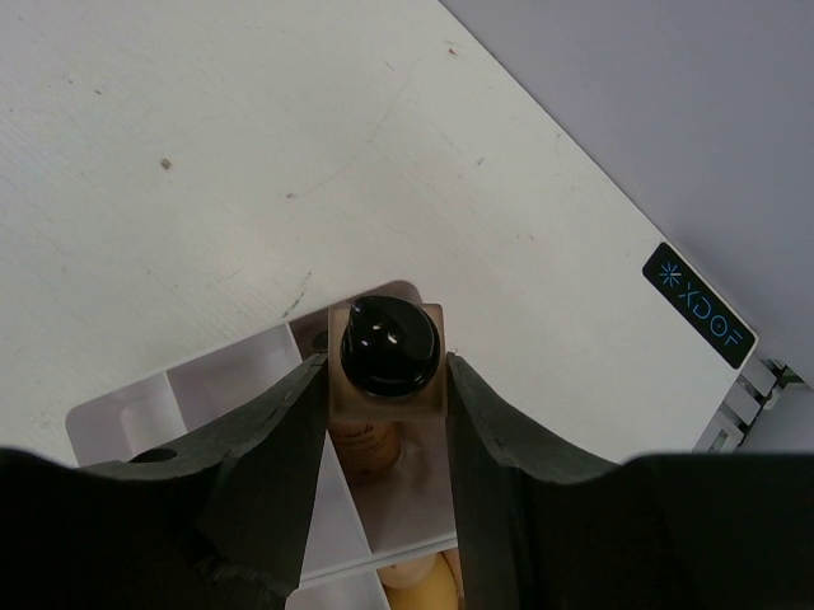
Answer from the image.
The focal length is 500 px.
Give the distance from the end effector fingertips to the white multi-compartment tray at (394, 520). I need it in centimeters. about 8.2cm
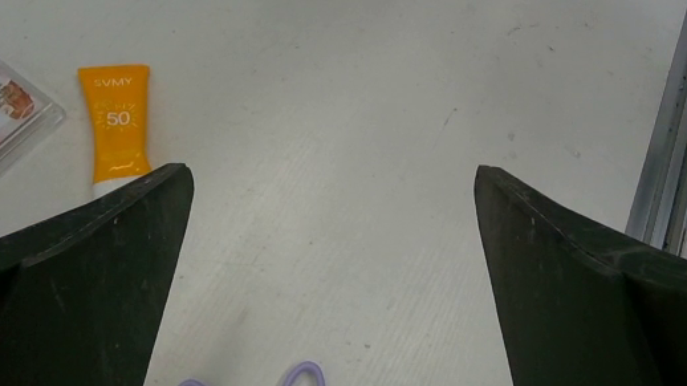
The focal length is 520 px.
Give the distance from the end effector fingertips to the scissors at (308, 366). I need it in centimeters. about 20.1cm
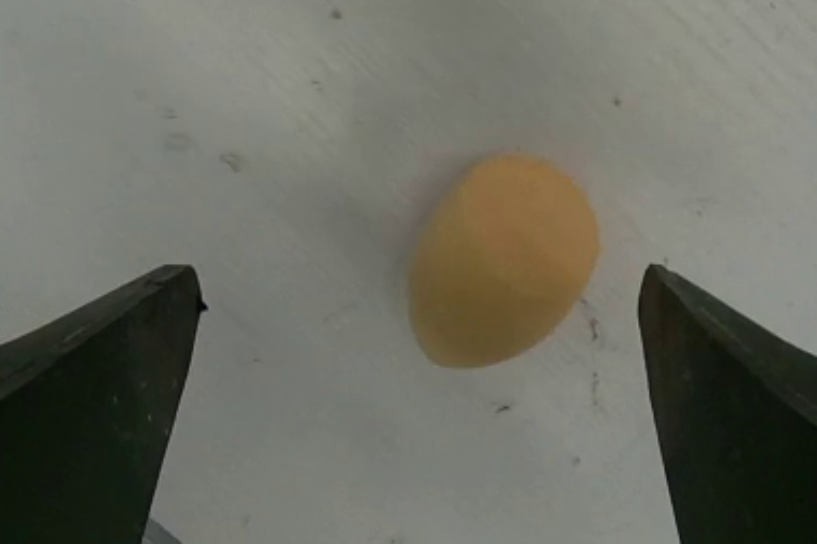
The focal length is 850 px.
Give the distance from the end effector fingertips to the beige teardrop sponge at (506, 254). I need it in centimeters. about 4.5cm
